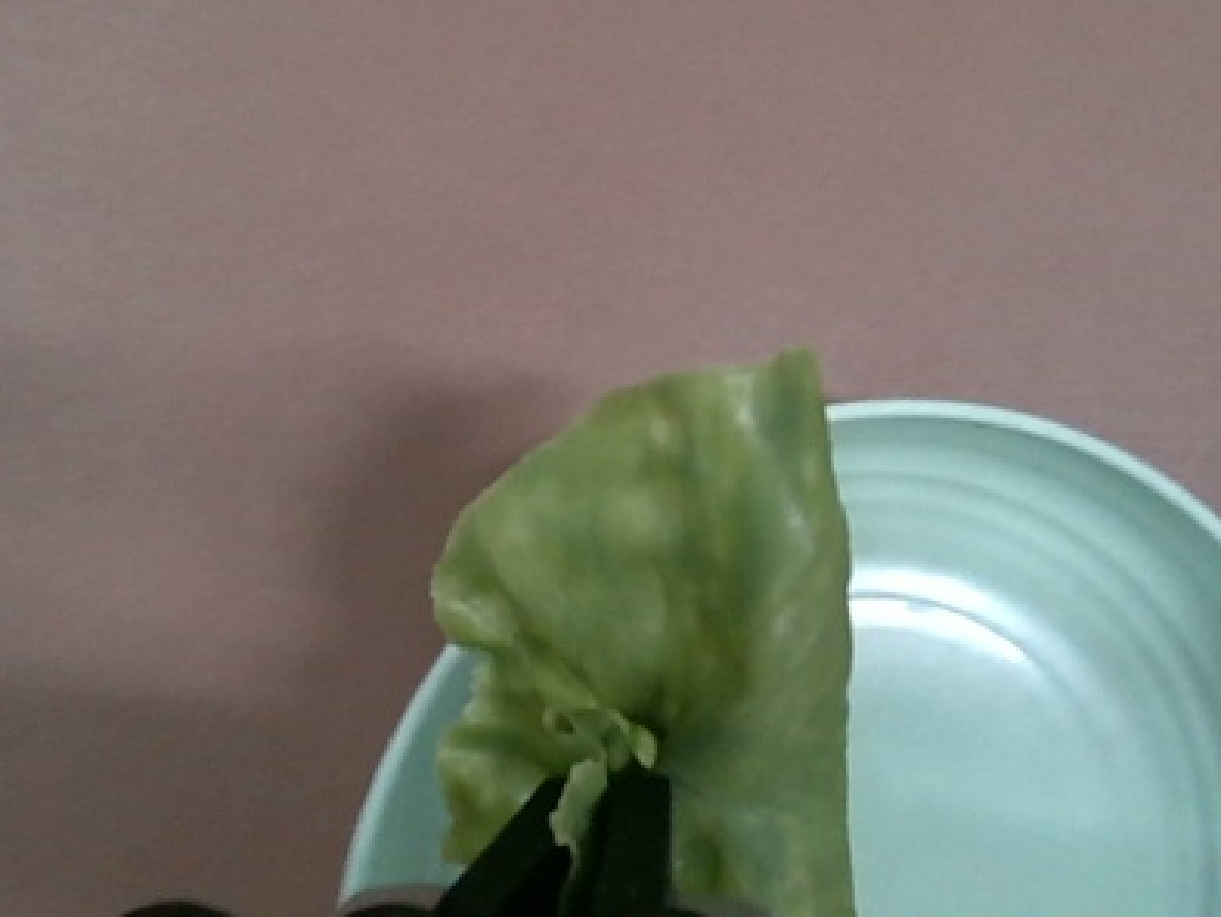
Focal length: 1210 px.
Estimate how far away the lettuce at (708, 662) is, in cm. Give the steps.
Real size: about 4.8 cm
Edge pixels: (478, 670), (846, 658)
Apparent size = sqrt((846 - 478)^2 + (670 - 658)^2) = 368 px
Depth = focal length * real size / apparent size = 1210 * 4.8 / 368 = 15.8 cm
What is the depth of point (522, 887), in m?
0.128
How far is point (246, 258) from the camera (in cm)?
21.3
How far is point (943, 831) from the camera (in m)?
0.233
